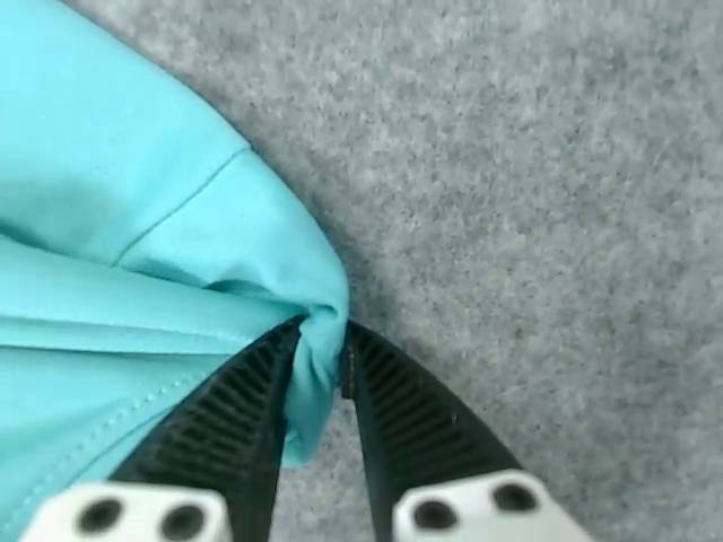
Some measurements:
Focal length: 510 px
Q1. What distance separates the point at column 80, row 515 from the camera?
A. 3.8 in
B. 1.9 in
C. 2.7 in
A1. C

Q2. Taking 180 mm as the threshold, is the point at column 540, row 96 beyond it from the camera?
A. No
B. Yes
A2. A

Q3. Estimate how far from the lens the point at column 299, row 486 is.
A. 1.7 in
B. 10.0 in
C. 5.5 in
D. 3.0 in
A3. C

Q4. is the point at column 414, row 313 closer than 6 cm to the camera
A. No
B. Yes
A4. A

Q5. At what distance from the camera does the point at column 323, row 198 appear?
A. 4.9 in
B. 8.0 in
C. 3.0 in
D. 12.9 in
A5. A

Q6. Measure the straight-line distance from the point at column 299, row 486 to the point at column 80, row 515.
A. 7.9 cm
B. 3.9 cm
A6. A

